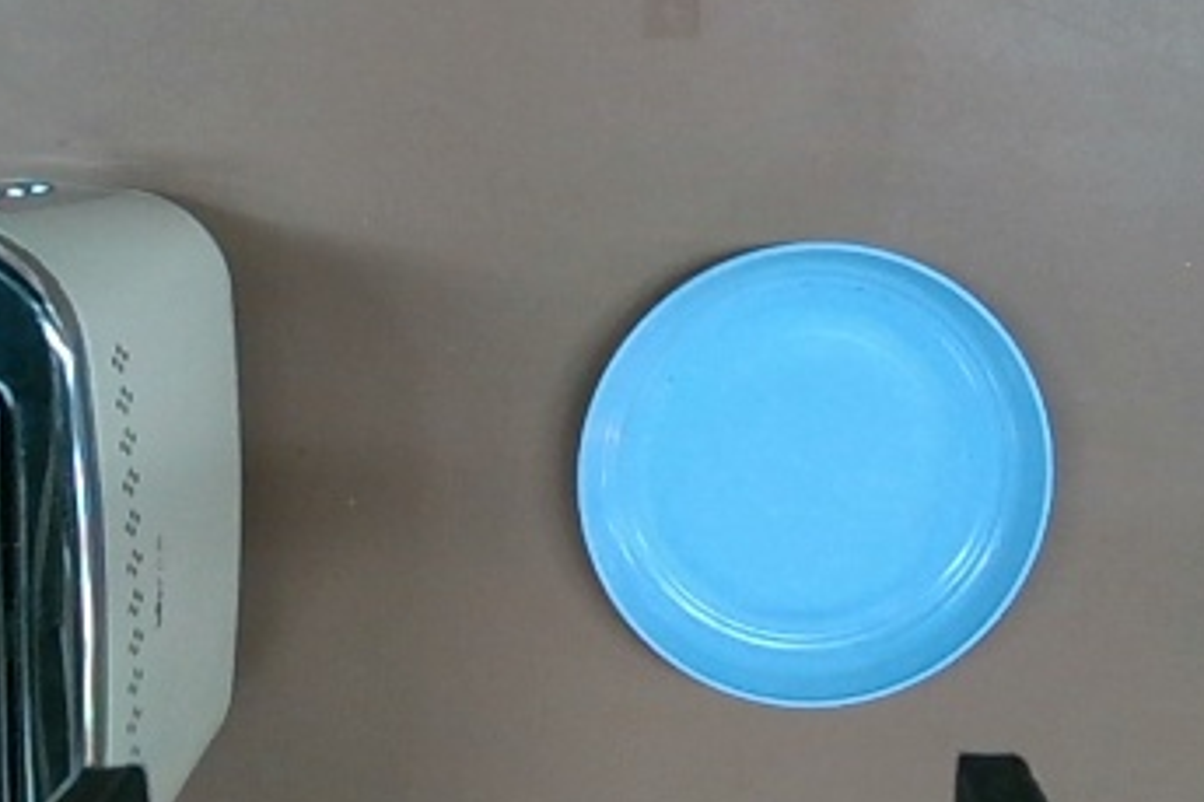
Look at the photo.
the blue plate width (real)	0.20 metres
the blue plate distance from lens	0.58 metres
